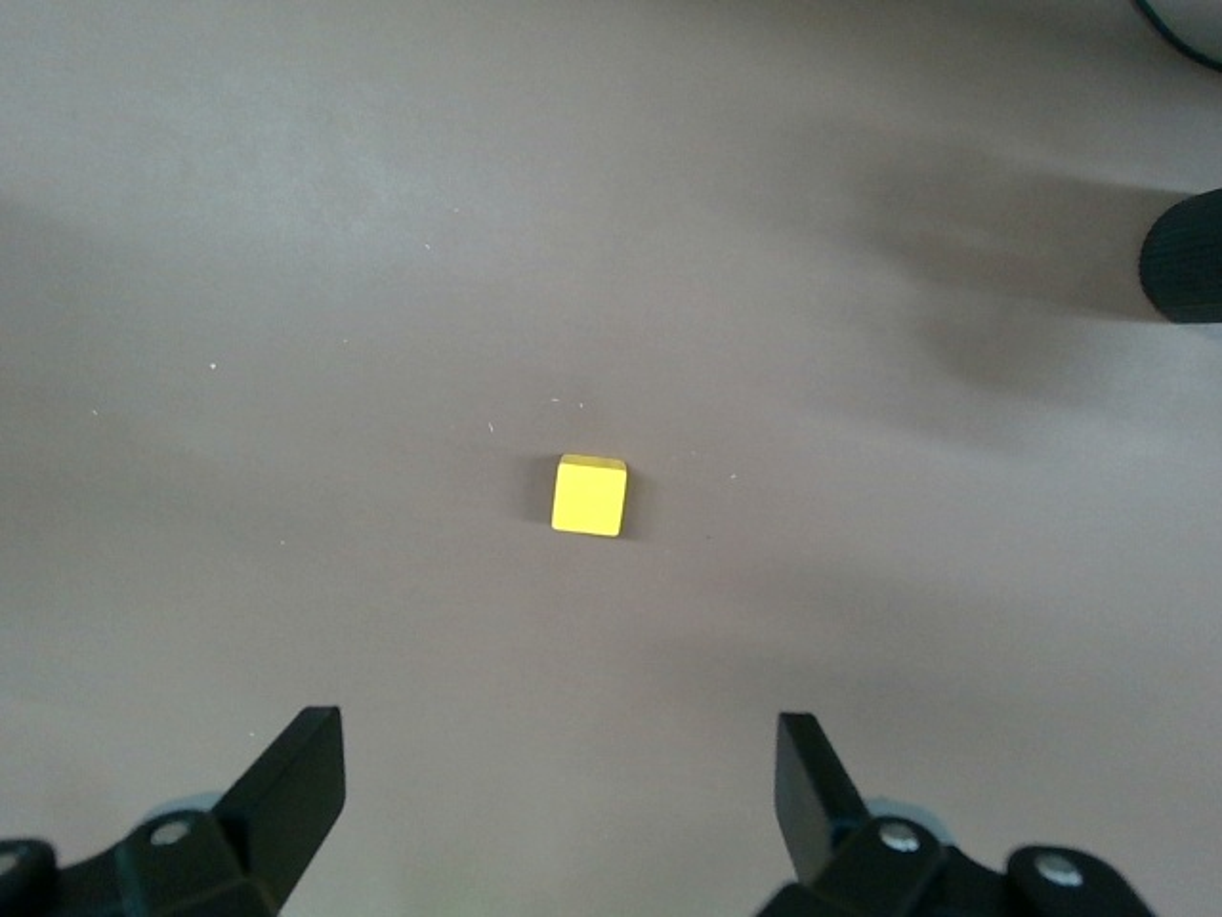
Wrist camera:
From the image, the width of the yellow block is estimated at 5 cm.
